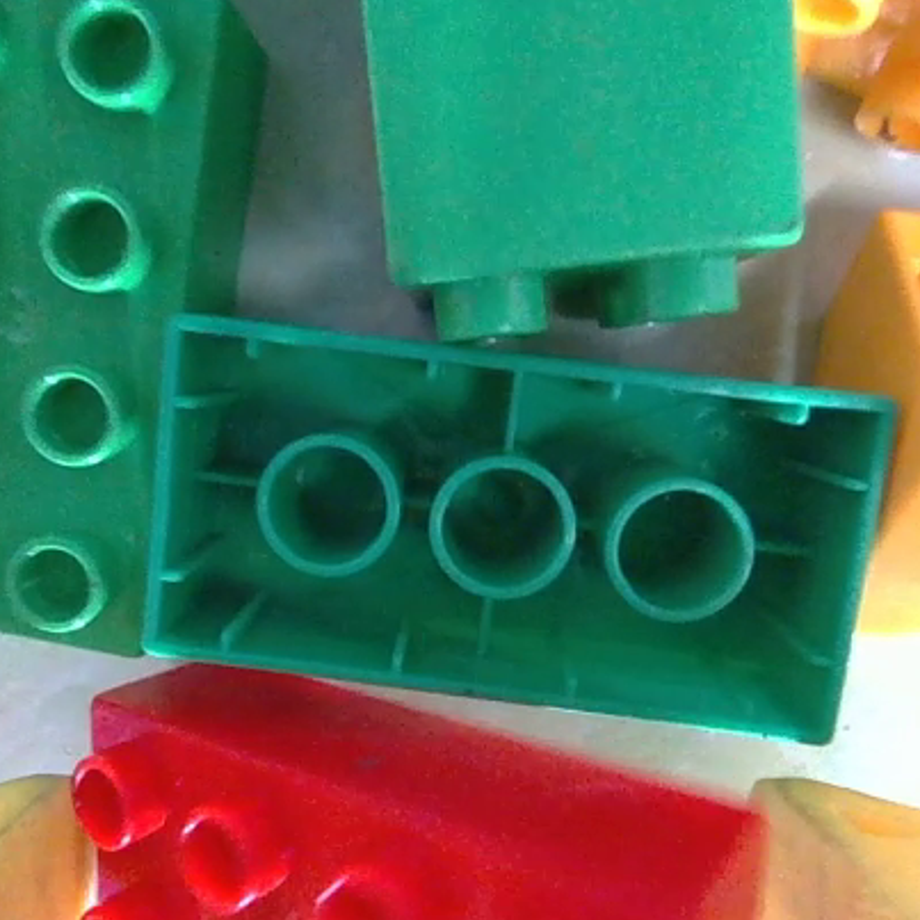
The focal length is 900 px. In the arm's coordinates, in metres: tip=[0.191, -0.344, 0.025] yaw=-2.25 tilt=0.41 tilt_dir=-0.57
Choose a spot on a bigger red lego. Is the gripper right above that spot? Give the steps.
Bigger red lego: at (329, 861)
Spot straight below the gripper: (414, 766)
Offset right in the image ≈ -0.007 m
Offset up in the image ≈ -0.001 m
Image right, in the arm's axes = (cos(yaw), sin(yaw)) = (cos(-2.25), sin(-2.25)) = (-0.628, -0.778)
Image up, in the arm's axes = (-sin(yaw), cos(yaw)) = (0.778, -0.628)
Move = offset right * image right + offset up * image up = -0.007 * (-0.628, -0.778) + (-0.001) * (0.778, -0.628) = (0.004, 0.006) m
Goal = tip + move = (0.191, -0.344) + (0.004, 0.006) = (0.195, -0.338) m
Length of the move = sqrt(0.004^2 + 0.006^2) = 0.007 m
Lined up (within 0.02 m)? 0.007 < 0.02, so yes
